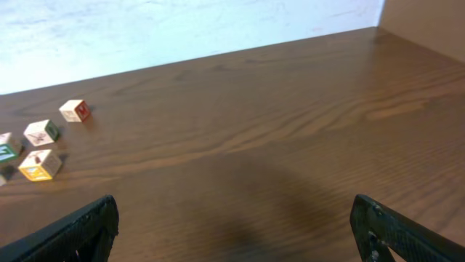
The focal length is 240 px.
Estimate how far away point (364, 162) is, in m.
0.296
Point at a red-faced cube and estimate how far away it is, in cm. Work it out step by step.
Position in the image: (75, 110)
Endpoints: (68, 100), (82, 121)
Apparent size = sqrt((82 - 68)^2 + (121 - 100)^2) = 25 px
Physical size ≈ 4.4 cm
Depth = focal length * physical size / apparent size = 240 * 4.4 / 25 = 42.2 cm
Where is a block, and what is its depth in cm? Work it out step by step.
Position in the image: (41, 164)
Endpoints: (29, 154), (52, 177)
Apparent size = sqrt((52 - 29)^2 + (177 - 154)^2) = 33 px
Physical size ≈ 4.6 cm
Depth = focal length * physical size / apparent size = 240 * 4.6 / 33 = 33.5 cm
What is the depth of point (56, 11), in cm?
45.3
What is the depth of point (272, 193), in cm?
27.4
